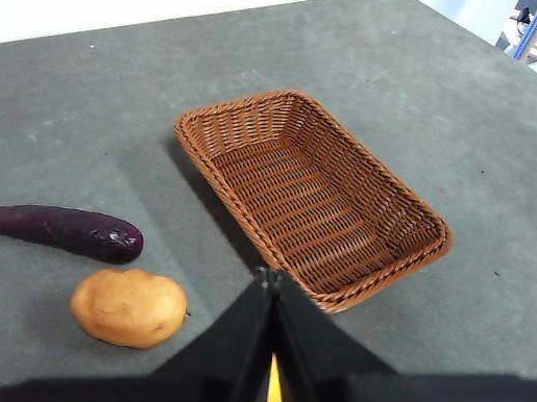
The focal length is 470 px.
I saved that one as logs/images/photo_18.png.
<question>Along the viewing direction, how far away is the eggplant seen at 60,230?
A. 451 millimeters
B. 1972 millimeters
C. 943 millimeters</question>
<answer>A. 451 millimeters</answer>
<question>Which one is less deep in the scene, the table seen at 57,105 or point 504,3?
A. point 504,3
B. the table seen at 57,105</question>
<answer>B. the table seen at 57,105</answer>
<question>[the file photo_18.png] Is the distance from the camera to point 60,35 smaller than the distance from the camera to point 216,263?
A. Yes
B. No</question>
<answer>B. No</answer>
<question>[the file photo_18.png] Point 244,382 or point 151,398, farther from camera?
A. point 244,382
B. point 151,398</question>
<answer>A. point 244,382</answer>
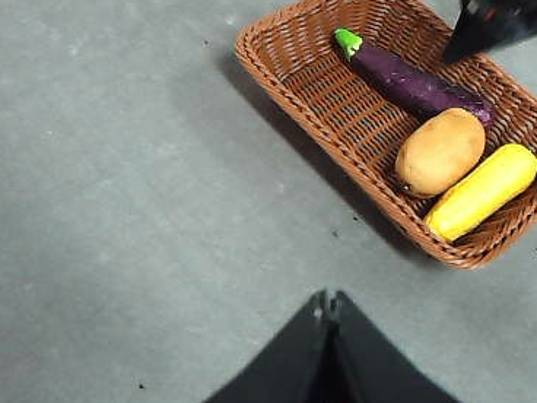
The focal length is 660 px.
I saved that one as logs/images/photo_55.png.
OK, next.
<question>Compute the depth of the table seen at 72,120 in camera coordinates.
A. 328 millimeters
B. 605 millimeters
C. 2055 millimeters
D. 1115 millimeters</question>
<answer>B. 605 millimeters</answer>
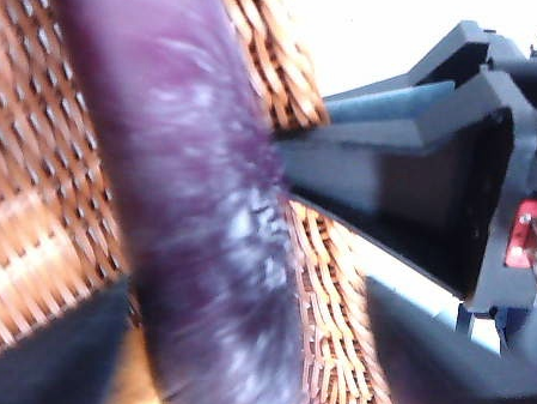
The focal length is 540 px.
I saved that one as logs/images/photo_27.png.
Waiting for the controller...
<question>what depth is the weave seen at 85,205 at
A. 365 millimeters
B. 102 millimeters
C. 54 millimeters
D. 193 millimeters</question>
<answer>D. 193 millimeters</answer>
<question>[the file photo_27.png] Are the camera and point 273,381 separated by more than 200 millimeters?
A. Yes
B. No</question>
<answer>B. No</answer>
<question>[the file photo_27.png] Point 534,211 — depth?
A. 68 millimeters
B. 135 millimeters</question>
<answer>B. 135 millimeters</answer>
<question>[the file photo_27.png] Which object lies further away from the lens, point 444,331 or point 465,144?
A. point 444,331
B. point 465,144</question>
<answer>B. point 465,144</answer>
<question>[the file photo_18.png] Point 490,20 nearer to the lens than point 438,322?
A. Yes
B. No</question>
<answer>B. No</answer>
